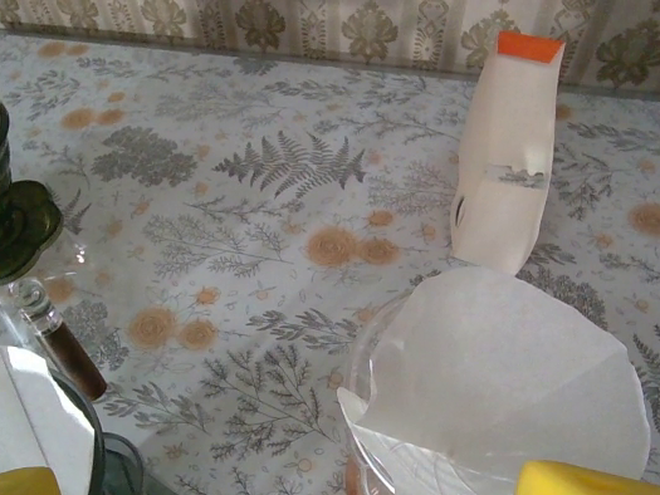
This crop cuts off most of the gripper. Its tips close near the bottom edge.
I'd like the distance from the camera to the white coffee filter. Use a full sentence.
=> Seen from the camera, the white coffee filter lies at a depth of 8.4in.
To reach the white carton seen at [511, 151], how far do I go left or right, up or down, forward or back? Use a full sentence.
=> For the jaws to reach the white carton, they need to travel 6.5in right, 0.9in up and 11.4in forward.
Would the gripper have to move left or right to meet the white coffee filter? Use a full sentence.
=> In this image, the white coffee filter sits on the gripper's right.
